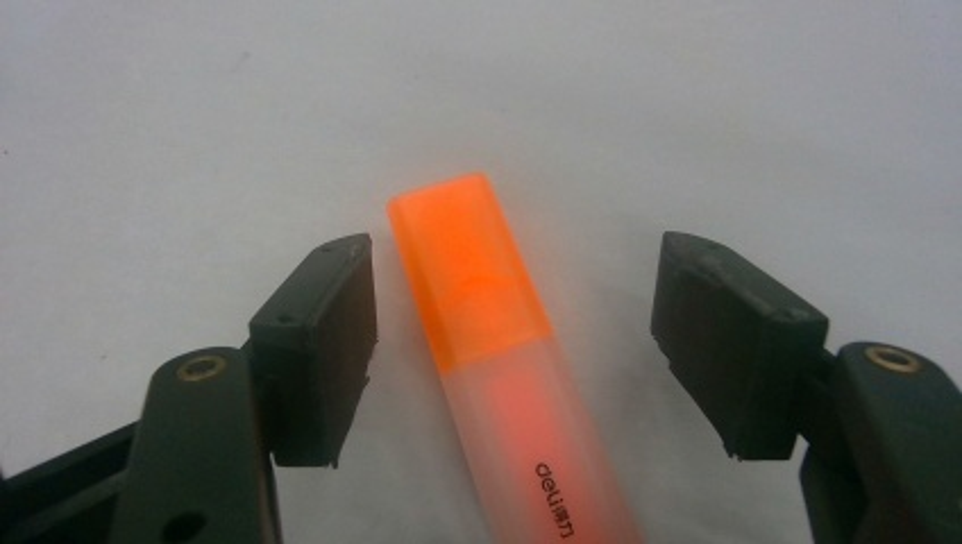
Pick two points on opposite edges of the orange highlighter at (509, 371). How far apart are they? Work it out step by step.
True size ≈ 2.3 cm
Endpoints: (447, 398), (558, 352)
Apparent size = √((558 - 447)² + (398 - 352)²) = 120 px
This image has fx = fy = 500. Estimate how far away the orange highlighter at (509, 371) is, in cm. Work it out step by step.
Distance = focal length × true size / apparent size = 500 × 2.3 / 120 = 9.6 cm
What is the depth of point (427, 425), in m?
0.10
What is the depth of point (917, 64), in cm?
14.9
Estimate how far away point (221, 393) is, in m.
0.06
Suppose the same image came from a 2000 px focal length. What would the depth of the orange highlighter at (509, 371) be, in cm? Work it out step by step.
Distance = focal length × true size / apparent size = 2000 × 2.3 / 120 = 38.3 cm
